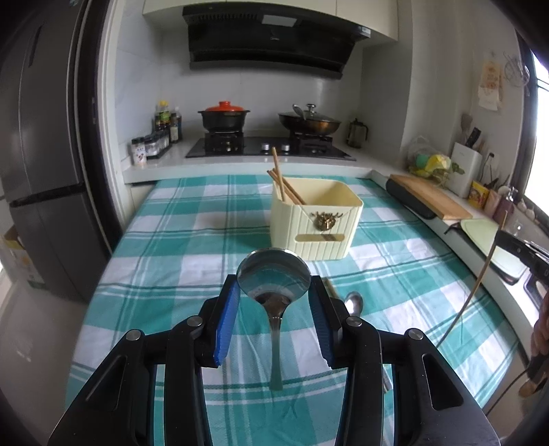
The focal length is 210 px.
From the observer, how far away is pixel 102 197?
61.2 centimetres

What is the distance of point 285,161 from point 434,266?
0.615 m

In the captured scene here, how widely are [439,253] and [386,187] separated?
36.0cm

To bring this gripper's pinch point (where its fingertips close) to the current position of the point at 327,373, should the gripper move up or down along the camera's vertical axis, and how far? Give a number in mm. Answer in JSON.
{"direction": "down", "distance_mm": 159}

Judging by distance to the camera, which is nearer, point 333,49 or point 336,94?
point 333,49

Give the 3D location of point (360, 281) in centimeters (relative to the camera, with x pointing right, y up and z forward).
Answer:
(16.9, -10.4, 37.3)

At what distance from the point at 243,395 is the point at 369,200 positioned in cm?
66.9

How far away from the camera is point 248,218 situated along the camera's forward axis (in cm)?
53.0

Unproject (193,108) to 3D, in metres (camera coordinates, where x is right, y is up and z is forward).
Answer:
(-0.467, 0.699, 1.051)

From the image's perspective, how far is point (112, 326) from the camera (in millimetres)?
239

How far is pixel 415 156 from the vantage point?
2.713ft

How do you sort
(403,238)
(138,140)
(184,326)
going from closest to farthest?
(184,326)
(403,238)
(138,140)

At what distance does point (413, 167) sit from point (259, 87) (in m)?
0.962

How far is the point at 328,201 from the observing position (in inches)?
18.68

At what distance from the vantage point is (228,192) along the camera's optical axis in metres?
0.643

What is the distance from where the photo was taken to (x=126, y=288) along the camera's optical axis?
309 millimetres

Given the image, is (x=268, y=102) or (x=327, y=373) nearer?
(x=327, y=373)

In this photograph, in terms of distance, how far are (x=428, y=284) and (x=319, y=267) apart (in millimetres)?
257

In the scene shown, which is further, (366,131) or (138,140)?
(366,131)

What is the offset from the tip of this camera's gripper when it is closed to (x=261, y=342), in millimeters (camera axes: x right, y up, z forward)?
(-16, -127, 135)

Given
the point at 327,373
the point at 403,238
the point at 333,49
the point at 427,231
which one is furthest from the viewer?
the point at 333,49

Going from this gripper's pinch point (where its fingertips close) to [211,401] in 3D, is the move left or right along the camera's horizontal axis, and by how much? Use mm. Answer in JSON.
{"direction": "left", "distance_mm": 74}

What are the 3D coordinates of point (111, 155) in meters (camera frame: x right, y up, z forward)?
(-0.562, 0.249, 0.550)

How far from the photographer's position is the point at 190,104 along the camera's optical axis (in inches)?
40.59

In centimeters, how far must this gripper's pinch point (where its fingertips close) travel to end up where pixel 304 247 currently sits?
26.9

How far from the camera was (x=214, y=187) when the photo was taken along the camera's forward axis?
67.0cm

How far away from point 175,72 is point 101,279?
1.186 metres
